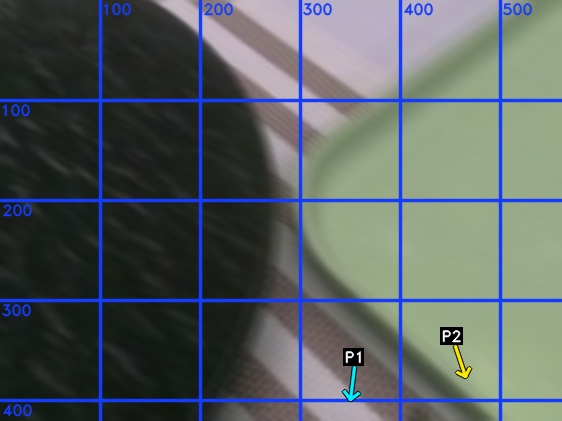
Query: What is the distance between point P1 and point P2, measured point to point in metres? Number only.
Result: 0.029
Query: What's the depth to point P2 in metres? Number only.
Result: 0.179
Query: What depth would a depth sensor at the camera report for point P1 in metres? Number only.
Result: 0.176
